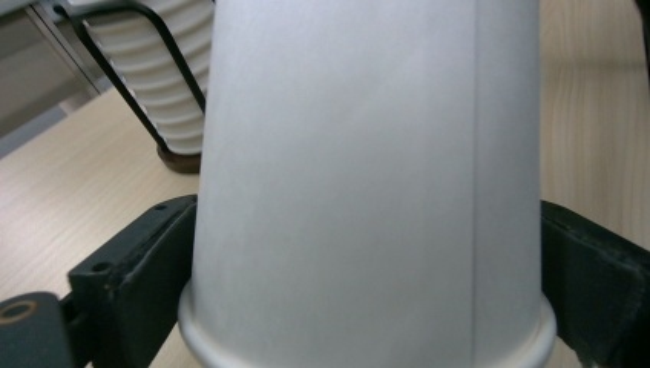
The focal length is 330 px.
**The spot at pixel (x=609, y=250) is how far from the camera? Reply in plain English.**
Relative to the camera, the spot at pixel (x=609, y=250) sits at a depth of 6.3 centimeters.

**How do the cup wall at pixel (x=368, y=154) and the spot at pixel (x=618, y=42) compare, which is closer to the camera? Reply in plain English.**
The cup wall at pixel (x=368, y=154) and the spot at pixel (x=618, y=42) differ in depth, and the closer of them is the cup wall at pixel (x=368, y=154).

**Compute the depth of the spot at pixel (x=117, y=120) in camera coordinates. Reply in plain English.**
In camera coordinates, the spot at pixel (x=117, y=120) has a depth of 39.3 centimeters.

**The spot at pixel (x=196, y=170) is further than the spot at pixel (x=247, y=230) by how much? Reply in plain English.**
Seen from the camera, the spot at pixel (x=196, y=170) lies further off than the spot at pixel (x=247, y=230) by about 21.2 centimeters.

